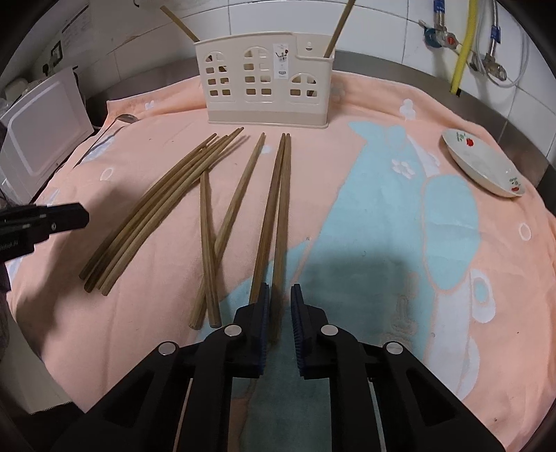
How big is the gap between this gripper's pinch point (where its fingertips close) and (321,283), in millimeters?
30

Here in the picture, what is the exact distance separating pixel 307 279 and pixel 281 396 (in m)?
0.08

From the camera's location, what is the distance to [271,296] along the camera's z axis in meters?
0.13

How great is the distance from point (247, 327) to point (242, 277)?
60 millimetres

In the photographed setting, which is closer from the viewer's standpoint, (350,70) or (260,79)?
(260,79)

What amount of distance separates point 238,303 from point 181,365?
0.230ft

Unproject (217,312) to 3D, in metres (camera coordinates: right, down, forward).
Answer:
(-0.037, 0.047, 0.124)

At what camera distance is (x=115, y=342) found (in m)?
0.11

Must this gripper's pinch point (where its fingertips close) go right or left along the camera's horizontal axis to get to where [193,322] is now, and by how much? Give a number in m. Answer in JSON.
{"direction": "left", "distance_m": 0.055}

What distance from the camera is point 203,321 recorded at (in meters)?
0.12

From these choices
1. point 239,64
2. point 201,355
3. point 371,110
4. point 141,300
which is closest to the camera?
point 201,355

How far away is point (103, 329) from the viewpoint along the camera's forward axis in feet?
0.37

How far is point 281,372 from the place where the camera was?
10.5cm

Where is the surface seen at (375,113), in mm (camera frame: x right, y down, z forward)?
(183, -229, 319)

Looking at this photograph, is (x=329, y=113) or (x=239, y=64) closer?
(x=239, y=64)

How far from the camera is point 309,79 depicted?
0.726 feet

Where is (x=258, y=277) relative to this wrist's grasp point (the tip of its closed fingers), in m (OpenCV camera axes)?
(-0.013, -0.009, 0.010)

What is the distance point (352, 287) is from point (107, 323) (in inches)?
7.28

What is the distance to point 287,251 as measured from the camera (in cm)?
15.4

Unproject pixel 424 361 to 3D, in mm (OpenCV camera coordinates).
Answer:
(98, 83, 98)

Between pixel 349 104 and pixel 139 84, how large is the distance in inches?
18.69

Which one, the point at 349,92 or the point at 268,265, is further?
the point at 349,92

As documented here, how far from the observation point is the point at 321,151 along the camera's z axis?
237 mm

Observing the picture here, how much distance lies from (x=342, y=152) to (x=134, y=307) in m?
0.26

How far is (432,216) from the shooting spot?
172mm

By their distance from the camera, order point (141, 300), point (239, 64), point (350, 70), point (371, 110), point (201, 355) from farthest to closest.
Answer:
point (371, 110)
point (350, 70)
point (239, 64)
point (141, 300)
point (201, 355)

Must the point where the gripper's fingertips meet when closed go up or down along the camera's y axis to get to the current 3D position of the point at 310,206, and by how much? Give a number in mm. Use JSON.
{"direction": "up", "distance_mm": 62}
